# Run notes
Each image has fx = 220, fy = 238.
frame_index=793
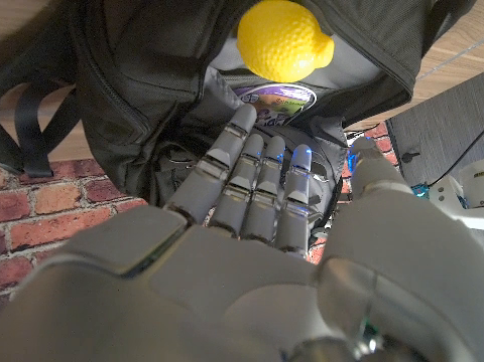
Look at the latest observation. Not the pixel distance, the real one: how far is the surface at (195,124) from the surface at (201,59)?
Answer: Around 9.6cm.
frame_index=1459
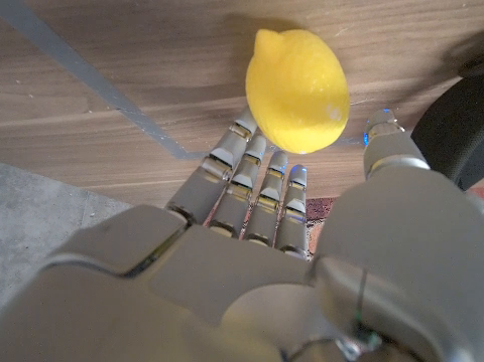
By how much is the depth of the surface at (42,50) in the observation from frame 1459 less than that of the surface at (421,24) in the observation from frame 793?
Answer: 2.5cm.
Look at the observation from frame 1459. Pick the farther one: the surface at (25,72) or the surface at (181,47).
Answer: The surface at (25,72).
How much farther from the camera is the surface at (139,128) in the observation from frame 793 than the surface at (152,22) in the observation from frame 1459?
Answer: 9.4cm.
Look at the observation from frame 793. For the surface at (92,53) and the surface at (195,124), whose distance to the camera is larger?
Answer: The surface at (195,124).
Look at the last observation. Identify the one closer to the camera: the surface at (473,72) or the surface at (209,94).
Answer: The surface at (473,72).
